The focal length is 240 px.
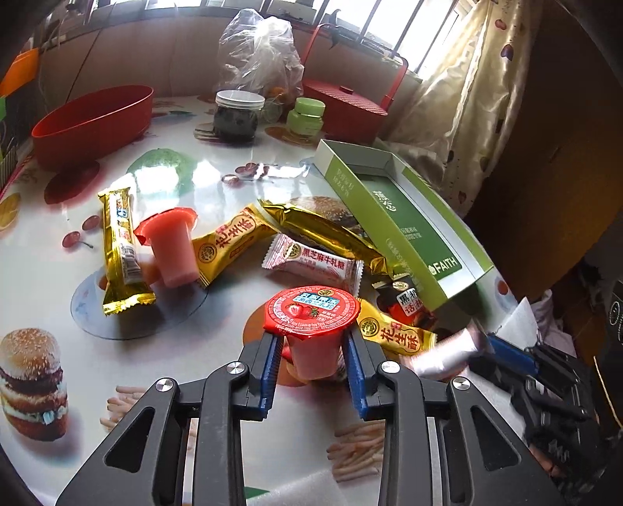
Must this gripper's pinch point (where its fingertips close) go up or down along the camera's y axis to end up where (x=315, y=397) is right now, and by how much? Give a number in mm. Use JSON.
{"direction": "down", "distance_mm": 52}

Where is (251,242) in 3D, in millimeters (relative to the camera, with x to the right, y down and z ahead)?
(-45, -15, 181)

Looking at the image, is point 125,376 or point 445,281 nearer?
point 125,376

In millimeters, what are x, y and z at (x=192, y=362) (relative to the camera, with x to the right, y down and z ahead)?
(-70, 61, 122)

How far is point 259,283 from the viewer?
171 mm

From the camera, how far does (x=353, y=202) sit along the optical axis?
25.6 centimetres

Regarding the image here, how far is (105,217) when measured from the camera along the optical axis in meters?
0.133

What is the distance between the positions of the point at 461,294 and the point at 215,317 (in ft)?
0.867

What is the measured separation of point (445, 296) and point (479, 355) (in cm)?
7.2

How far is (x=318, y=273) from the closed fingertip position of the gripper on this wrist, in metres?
0.054

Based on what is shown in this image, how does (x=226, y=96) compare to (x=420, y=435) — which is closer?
(x=420, y=435)

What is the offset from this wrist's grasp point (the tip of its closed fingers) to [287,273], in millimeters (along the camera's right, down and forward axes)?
(-17, -25, 54)

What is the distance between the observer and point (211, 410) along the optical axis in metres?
0.057

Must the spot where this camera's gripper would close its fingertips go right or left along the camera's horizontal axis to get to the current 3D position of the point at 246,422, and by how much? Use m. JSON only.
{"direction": "left", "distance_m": 0.036}

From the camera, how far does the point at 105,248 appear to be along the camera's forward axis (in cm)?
12.1

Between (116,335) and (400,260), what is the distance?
0.778 feet

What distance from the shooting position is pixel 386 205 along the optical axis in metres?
0.300

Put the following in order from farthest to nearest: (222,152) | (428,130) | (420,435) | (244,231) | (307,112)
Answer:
(428,130) > (307,112) > (222,152) > (244,231) > (420,435)

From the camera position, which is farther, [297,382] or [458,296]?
[458,296]

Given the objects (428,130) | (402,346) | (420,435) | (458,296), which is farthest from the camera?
(428,130)

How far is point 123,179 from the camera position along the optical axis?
18.5 centimetres

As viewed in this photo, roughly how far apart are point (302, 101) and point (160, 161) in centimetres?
23.5

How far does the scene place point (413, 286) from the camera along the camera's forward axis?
0.629 ft

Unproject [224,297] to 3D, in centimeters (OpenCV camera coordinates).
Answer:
(-5.8, 2.5, 15.6)

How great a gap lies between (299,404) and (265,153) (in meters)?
0.288

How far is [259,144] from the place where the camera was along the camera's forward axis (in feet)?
0.995

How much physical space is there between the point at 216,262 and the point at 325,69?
600 millimetres
